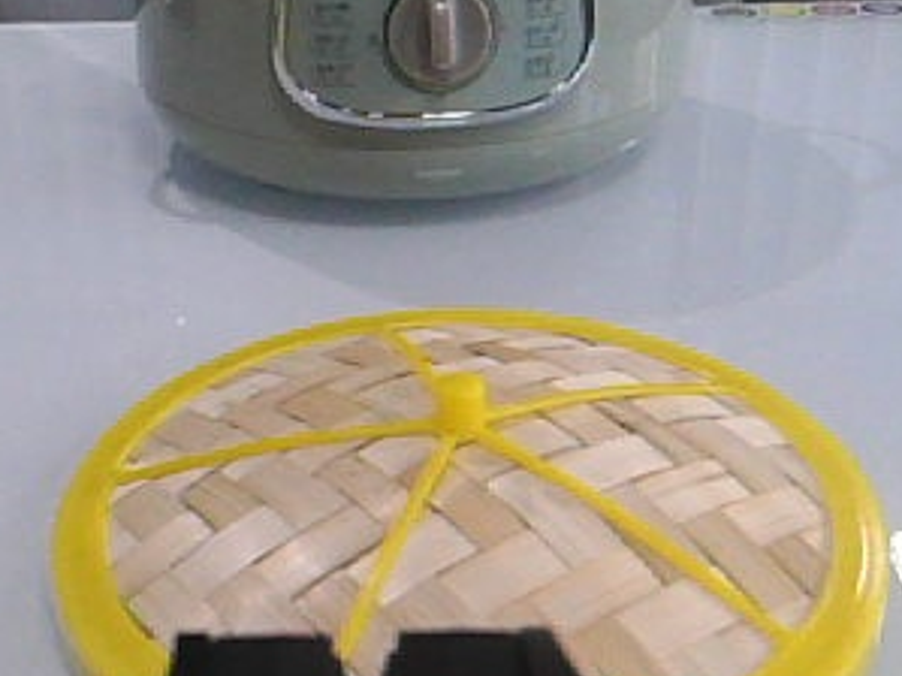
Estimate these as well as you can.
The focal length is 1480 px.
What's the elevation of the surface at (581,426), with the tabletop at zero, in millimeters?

40

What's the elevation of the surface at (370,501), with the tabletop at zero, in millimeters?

38

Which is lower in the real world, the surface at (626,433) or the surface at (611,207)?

surface at (611,207)

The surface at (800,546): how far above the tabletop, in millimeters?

25

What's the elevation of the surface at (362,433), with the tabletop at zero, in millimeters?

40

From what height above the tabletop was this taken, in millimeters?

253

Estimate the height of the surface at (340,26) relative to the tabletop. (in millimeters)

89

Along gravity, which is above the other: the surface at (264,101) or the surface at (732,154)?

surface at (264,101)

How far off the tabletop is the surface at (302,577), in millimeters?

32

